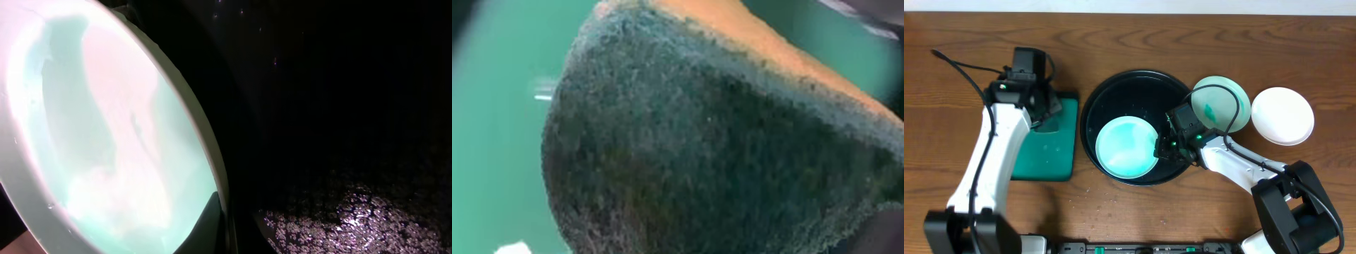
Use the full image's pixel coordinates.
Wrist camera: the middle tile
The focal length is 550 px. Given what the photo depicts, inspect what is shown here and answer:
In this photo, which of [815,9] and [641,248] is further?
[815,9]

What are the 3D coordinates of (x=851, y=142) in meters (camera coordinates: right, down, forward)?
(0.025, 0.002, 0.078)

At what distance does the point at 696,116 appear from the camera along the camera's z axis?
74 millimetres

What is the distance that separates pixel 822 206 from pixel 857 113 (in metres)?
0.015

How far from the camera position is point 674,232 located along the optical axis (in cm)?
7.7

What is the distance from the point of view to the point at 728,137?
0.074m

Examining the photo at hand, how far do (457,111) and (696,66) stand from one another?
0.617 ft

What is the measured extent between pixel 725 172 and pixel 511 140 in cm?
18.0

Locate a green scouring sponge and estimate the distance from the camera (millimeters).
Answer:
(719, 159), 74 millimeters

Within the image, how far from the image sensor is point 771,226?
3.05 inches

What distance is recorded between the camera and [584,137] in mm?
83

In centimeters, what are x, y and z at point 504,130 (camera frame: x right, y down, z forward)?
(-7.4, 0.1, 23.6)

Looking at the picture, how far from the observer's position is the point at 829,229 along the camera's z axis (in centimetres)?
8.2

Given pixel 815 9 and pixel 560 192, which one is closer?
pixel 560 192

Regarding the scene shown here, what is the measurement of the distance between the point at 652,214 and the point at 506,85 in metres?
0.174

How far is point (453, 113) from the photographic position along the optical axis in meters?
0.235

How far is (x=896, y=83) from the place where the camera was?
0.237 meters
